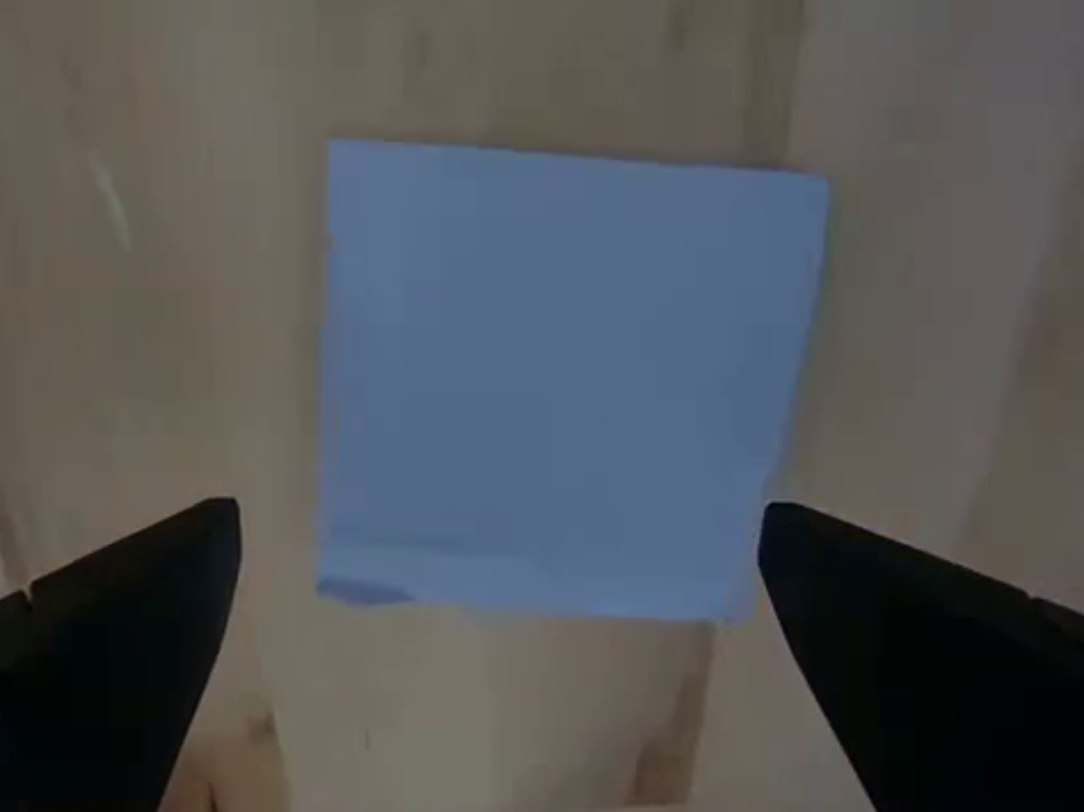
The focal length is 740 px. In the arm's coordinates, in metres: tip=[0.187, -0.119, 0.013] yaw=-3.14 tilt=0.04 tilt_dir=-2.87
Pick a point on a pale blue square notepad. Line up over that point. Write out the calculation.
Pale blue square notepad: at (566, 371)
Spot straight below the gripper: (495, 471)
Gap right in the picture ≈ 0.012 m
Gap up in the picture ≈ 0.019 m
Picture right, in the arm's axes = (cos(yaw), sin(yaw)) = (cos(-3.14), sin(-3.14)) = (-1.000, -0.002)
Picture up, in the arm's axes = (-sin(yaw), cos(yaw)) = (0.002, -1.000)
Move = gap right × picture right + gap up × picture up = 0.012 × (-1.000, -0.002) + 0.019 × (0.002, -1.000) = (-0.012, -0.019) m
Target = tip + move = (0.187, -0.119) + (-0.012, -0.019) = (0.175, -0.138) m
Distance to move = √((-0.012)² + (-0.019)²) = 0.022 m
Lined up already (within 0.02 m)? 0.022 ≥ 0.02, so no
